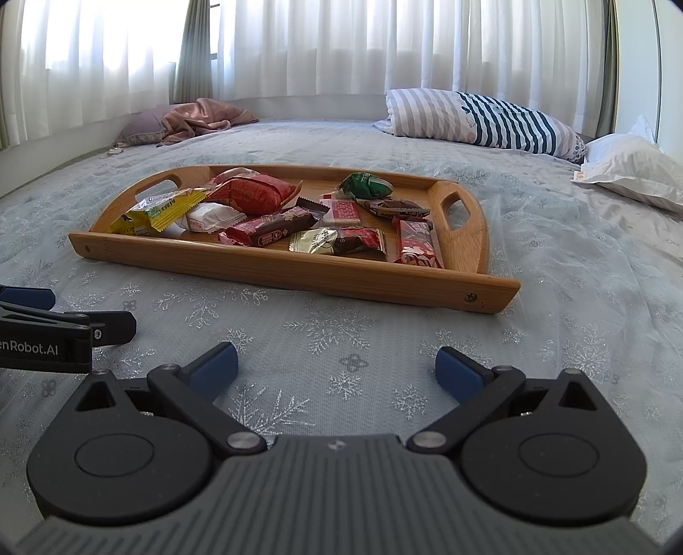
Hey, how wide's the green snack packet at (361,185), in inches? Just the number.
1.1
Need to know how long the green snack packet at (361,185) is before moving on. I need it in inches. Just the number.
2.2
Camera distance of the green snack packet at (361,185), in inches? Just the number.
12.8
